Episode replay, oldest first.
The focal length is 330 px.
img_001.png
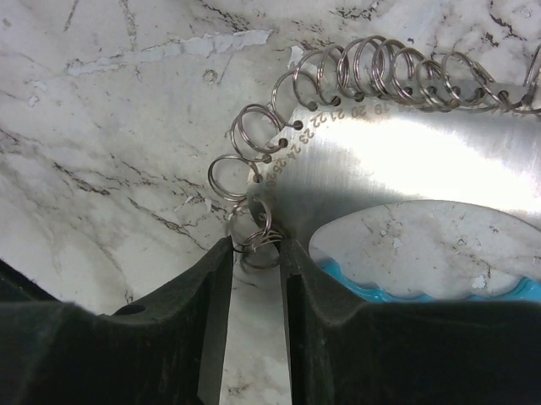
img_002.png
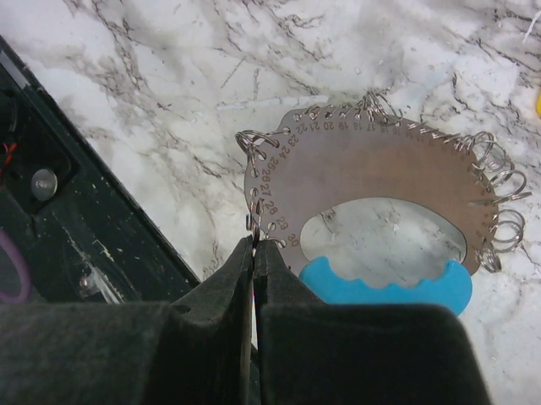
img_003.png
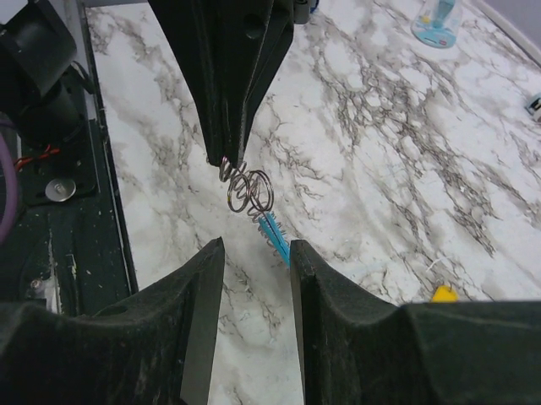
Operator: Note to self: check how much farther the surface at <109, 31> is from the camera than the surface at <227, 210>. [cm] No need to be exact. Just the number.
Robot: 12
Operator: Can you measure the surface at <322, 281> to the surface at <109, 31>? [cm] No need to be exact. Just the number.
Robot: 55
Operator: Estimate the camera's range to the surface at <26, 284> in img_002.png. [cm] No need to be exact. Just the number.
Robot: 31
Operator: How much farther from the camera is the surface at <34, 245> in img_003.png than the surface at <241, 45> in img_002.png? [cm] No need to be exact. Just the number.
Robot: 5
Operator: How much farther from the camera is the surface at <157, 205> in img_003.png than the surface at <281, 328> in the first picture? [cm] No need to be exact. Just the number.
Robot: 19
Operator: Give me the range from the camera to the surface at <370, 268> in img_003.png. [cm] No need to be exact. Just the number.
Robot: 35
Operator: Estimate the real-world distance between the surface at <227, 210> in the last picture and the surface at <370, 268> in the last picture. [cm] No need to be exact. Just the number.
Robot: 17
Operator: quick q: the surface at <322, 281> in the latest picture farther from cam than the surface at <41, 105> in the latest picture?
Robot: nope
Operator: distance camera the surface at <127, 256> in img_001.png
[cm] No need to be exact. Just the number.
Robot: 17
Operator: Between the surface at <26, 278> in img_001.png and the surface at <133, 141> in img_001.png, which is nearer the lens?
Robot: surface at <133, 141> in img_001.png
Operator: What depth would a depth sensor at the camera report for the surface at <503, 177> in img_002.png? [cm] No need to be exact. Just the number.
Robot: 22
